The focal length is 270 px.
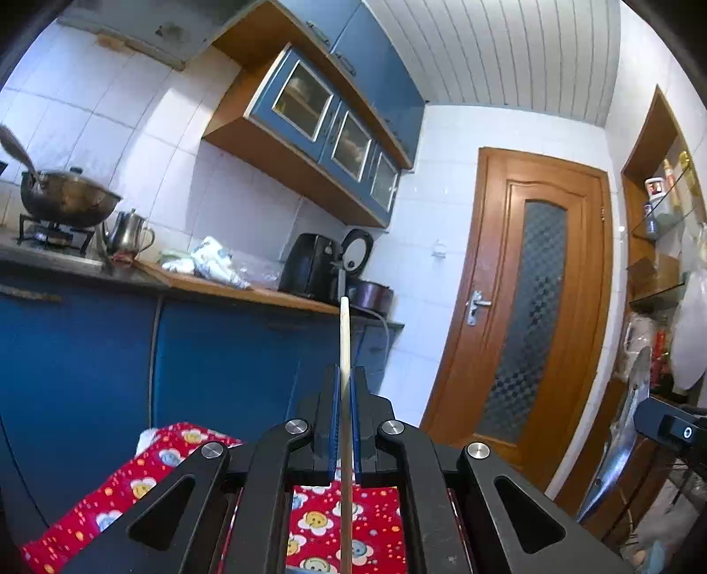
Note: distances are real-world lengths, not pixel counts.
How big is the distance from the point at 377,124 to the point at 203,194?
0.885 m

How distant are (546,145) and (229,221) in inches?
72.00

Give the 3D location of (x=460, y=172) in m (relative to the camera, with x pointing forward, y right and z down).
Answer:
(1.405, 0.675, -0.780)

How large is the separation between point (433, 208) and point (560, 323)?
958 millimetres

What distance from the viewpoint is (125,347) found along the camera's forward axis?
0.377m

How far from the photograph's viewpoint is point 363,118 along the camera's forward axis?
111.2 cm

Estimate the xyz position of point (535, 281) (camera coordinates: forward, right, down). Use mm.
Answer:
(1140, 946, -104)

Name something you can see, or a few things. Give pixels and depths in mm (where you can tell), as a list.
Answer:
- wooden chopstick (345,353)
- red flowered cloth (168,459): 247 mm

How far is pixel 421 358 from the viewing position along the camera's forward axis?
55.71 inches

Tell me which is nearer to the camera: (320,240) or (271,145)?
(271,145)

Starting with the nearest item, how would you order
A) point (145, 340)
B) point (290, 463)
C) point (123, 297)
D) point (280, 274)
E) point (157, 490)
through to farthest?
point (157, 490) < point (290, 463) < point (123, 297) < point (145, 340) < point (280, 274)

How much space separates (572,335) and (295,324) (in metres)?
1.290

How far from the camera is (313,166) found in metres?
0.970

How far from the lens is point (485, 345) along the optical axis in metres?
1.231

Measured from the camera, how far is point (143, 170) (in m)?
0.666

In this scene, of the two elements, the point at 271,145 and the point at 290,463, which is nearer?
the point at 290,463

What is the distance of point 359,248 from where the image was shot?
1531 millimetres

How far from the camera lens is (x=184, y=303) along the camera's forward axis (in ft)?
1.565
